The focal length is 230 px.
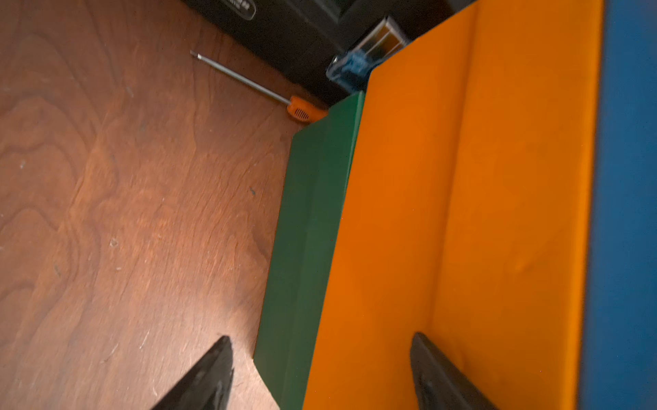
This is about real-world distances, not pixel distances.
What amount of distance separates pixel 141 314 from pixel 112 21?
0.23 m

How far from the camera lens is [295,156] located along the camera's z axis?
25.1 centimetres

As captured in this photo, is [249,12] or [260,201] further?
[260,201]

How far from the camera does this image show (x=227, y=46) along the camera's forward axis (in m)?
0.23

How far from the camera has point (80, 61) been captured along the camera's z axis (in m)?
0.17

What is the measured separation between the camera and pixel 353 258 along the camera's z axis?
0.460 ft

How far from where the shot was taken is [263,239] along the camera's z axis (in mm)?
254

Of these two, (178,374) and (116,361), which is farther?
(178,374)

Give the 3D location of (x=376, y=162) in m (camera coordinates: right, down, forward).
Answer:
(0.032, -0.027, 0.140)

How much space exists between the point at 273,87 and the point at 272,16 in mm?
77

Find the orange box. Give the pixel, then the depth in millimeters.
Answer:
(444, 213), 99 millimeters

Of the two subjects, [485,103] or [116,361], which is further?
[116,361]

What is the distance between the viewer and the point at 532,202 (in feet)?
0.24

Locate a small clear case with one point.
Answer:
(356, 64)

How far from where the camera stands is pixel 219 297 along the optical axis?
0.23m

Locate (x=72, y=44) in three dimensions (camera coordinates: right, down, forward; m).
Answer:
(-0.186, -0.115, 0.170)

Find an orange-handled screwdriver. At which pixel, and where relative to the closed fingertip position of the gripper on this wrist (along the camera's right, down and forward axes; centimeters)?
(302, 112), offset (-2.5, -15.5, 16.8)

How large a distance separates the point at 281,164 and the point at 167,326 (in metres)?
0.18

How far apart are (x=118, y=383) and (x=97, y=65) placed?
9.42 inches

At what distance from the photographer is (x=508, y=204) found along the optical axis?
0.259 feet
